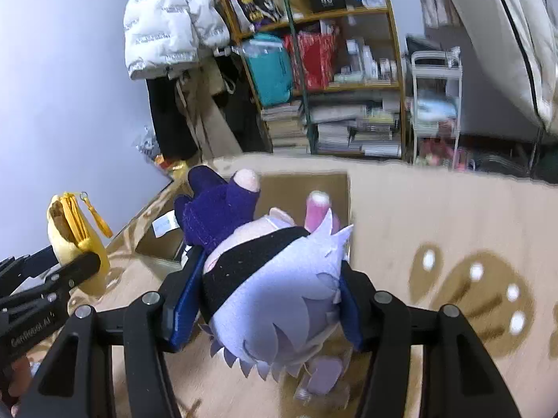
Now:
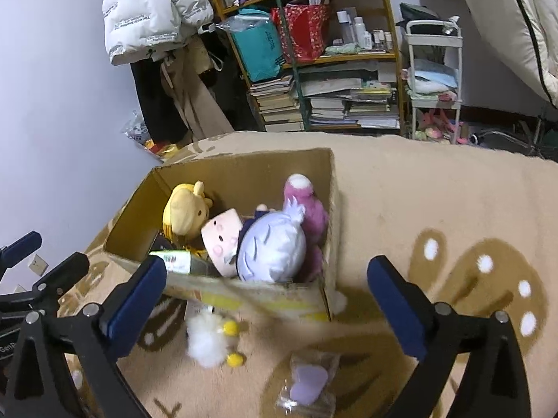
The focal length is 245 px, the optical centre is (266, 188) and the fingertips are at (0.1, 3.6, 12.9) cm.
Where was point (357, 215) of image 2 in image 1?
[364, 231]
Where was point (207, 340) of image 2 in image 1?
[235, 337]
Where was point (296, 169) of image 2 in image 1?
[317, 189]
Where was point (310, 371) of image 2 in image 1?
[326, 364]
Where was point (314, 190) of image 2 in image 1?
[332, 208]
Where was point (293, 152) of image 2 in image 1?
[317, 174]
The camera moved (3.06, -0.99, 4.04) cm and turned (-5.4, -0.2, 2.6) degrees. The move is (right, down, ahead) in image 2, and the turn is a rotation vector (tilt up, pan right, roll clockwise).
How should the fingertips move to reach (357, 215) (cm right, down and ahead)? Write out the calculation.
Same point in image 1: (364, 231)
Lens distortion: too large to triangulate
Estimated depth ~ 30.3 cm
Right of the camera ~ 11.9 cm
Down from the camera ~ 3.6 cm
Offset = (right, down, depth) - fingertips = (11.9, 3.6, 30.3) - (0.1, 3.6, 12.9) = (11.8, 0.0, 17.4) cm
Would closing now pinch that exact spot? no
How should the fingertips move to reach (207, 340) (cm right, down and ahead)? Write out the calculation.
Same point in image 1: (235, 337)
Lens distortion: too large to triangulate
Estimated depth ~ 20.0 cm
Right of the camera ~ -5.8 cm
Down from the camera ~ 14.9 cm
Offset = (right, down, depth) - fingertips = (-5.8, 14.9, 20.0) - (0.1, 3.6, 12.9) = (-5.9, 11.3, 7.1) cm
Would closing now pinch that exact spot? no
